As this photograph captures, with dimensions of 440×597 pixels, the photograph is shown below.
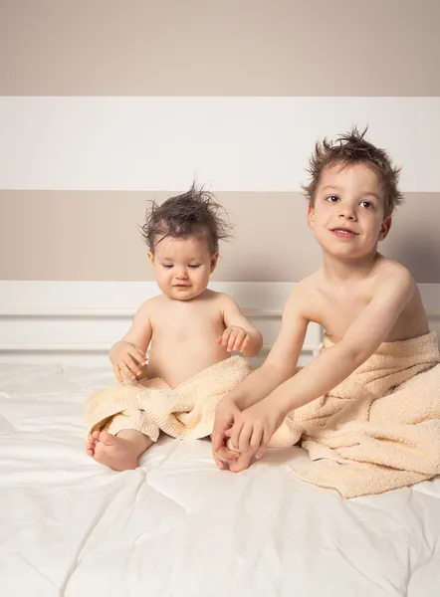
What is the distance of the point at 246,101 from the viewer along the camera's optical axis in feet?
6.35

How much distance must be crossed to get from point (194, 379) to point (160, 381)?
116 mm

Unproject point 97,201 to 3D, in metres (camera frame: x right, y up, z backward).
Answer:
(-0.39, 0.30, -1.99)

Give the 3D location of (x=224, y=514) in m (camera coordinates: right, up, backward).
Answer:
(0.01, -0.32, -0.94)

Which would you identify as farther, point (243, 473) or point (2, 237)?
point (2, 237)

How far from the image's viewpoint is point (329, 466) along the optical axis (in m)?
1.10

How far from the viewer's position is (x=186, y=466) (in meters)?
1.16

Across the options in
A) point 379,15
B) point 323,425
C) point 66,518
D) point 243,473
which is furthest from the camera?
point 379,15

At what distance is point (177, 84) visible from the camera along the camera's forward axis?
76.5 inches

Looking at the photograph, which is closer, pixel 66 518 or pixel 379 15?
pixel 66 518

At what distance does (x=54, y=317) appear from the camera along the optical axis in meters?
2.03

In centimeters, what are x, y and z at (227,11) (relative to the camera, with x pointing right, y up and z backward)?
(2, 87, -192)

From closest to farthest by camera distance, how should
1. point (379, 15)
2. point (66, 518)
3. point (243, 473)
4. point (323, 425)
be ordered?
1. point (66, 518)
2. point (243, 473)
3. point (323, 425)
4. point (379, 15)

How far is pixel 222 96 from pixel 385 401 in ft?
3.68

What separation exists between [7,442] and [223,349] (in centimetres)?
56

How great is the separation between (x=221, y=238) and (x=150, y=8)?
76 centimetres

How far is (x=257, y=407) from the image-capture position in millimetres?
1129

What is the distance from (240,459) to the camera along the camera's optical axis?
112 centimetres

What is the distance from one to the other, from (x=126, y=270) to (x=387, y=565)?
138cm

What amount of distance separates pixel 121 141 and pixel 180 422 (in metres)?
1.00

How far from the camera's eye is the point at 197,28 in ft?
6.31

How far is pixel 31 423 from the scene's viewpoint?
1.40 metres
